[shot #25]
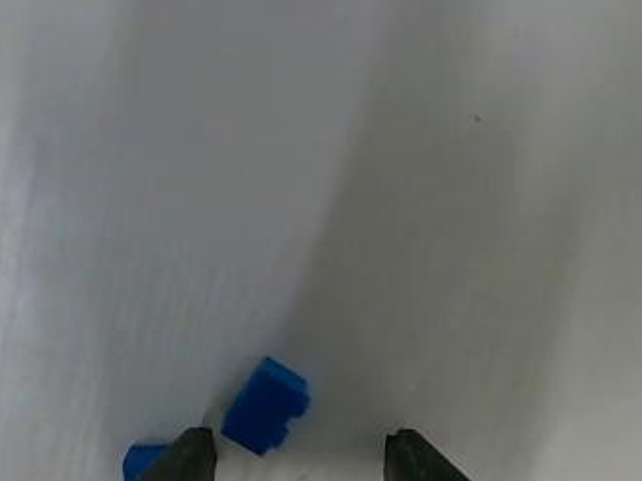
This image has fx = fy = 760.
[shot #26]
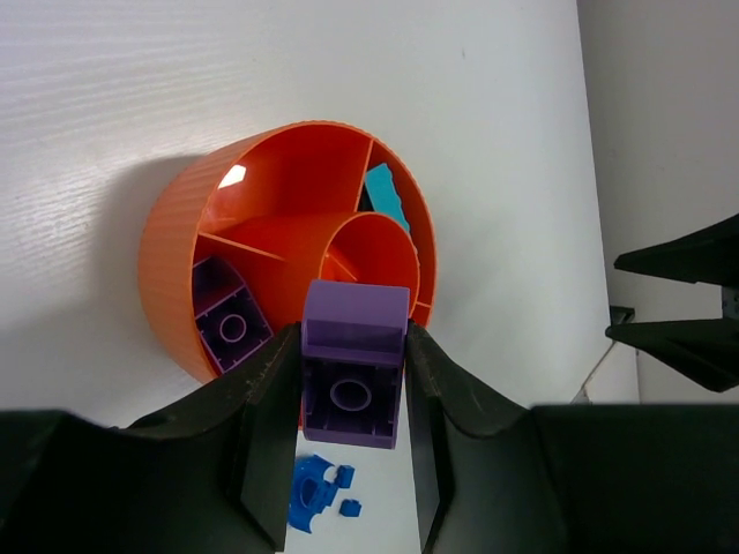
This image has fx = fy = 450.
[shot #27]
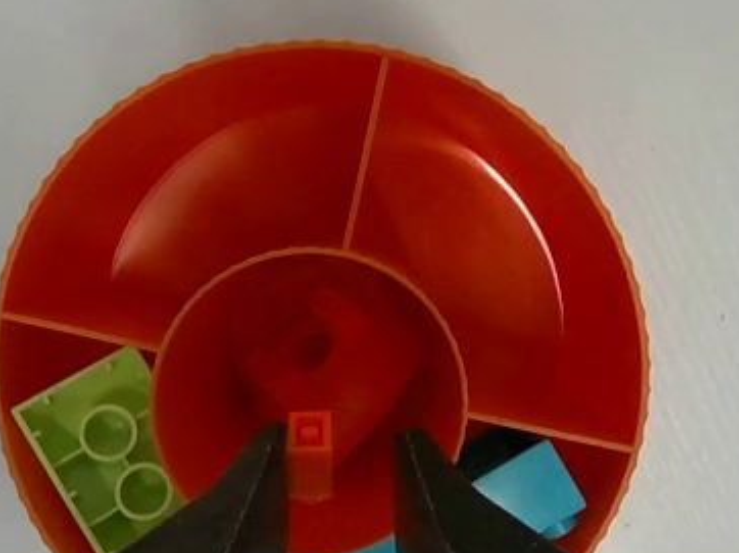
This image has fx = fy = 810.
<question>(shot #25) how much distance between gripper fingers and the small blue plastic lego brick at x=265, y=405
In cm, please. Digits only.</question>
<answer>1.3</answer>
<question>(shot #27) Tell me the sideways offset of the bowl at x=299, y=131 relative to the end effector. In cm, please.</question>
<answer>left by 1.3</answer>
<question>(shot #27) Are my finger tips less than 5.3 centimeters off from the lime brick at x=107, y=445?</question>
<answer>nope</answer>
